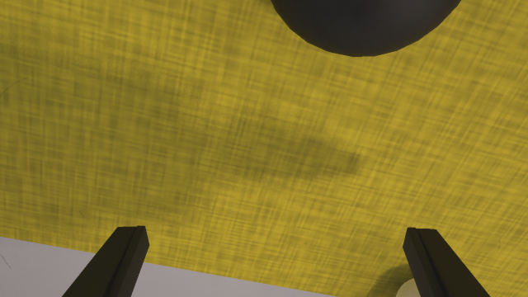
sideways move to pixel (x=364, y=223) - Right by 3.2 cm.
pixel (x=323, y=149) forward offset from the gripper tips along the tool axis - 2.9 cm.
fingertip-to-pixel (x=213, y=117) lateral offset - Left by 1.9 cm.
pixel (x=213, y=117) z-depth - 11.9 cm.
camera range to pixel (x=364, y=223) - 14.1 cm.
